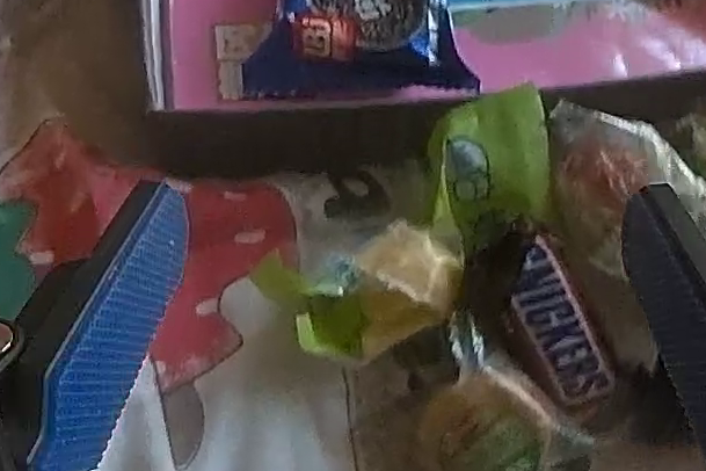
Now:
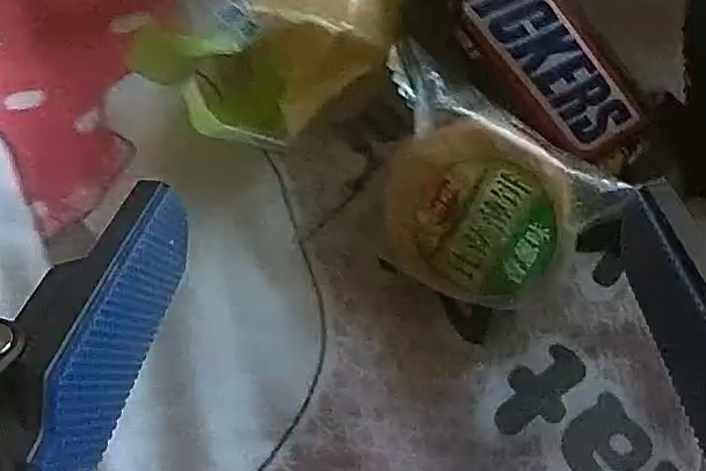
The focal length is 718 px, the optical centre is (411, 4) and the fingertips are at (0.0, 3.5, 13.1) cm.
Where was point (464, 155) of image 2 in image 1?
[486, 402]
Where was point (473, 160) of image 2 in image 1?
[492, 407]
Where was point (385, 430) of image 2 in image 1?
out of view
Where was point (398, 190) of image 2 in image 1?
[434, 415]
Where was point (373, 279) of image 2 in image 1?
[397, 465]
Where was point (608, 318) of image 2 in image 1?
out of view
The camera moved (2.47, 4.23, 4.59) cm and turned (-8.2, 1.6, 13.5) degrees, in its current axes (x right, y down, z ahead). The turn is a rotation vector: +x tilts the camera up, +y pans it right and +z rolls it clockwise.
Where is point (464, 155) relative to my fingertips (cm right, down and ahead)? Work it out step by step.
Same point in image 1: (486, 402)
Lens distortion: too large to triangulate
Depth ~ 12.5 cm
Right of the camera = (x - centre x) * depth / focal length = (464 - 411) * 12.5 / 718 = 0.9 cm
Down from the camera = (y - centre y) * depth / focal length = (155 - 4) * 12.5 / 718 = 2.6 cm
From the fingertips = (right, down, depth) - fingertips = (0.9, 2.6, 12.5) - (0.0, 3.5, 13.1) = (0.9, -0.9, -0.6) cm
Between the fingers? yes
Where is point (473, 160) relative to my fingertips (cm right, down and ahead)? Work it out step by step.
Same point in image 1: (492, 407)
Lens distortion: too large to triangulate
Depth ~ 12.5 cm
Right of the camera = (x - centre x) * depth / focal length = (473 - 411) * 12.5 / 718 = 1.1 cm
Down from the camera = (y - centre y) * depth / focal length = (160 - 4) * 12.5 / 718 = 2.7 cm
From the fingertips = (right, down, depth) - fingertips = (1.1, 2.7, 12.5) - (0.0, 3.5, 13.1) = (1.1, -0.8, -0.6) cm
Between the fingers? yes
